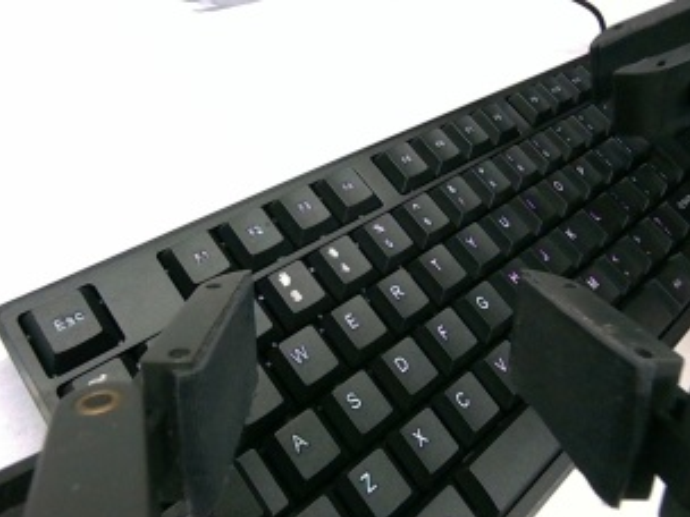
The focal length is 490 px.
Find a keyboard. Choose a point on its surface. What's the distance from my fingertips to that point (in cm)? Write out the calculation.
Where the fingertips would meet: pixel (386, 305), depth ≈ 11.4 cm
Keyboard: pixel (400, 452), depth ≈ 13.5 cm
Ahead = object depth - fingertip depth = 13.5 - 11.4 = 2.1 cm
Right of the fingertips ≈ 0.6 cm
Down from the fingertips ≈ 4.2 cm
Distance = √(ahead² + right² + down²) = √(2.1² + 0.6² + 4.2²) = 4.7 cm
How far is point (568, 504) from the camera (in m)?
0.16
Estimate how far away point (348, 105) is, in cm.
22.5
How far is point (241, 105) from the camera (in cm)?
20.8
